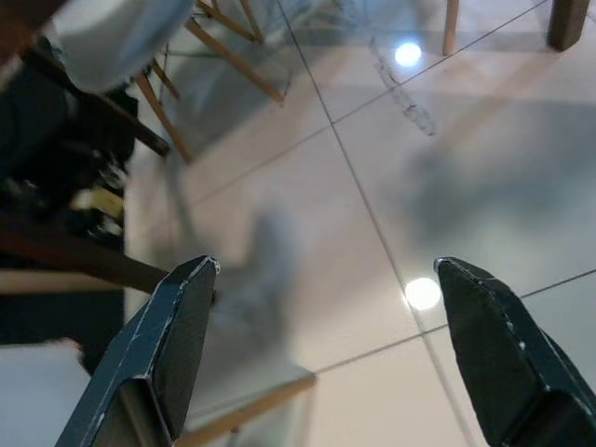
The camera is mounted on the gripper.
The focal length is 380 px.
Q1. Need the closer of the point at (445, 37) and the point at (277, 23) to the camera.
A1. The point at (445, 37)

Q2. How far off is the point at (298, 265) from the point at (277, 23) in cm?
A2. 90.4 centimetres

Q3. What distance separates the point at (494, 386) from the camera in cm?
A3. 7.9 centimetres

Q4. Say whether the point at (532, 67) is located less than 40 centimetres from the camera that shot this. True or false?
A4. False

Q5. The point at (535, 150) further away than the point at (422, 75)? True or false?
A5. False

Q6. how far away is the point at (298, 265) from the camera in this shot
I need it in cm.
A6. 90.4 centimetres

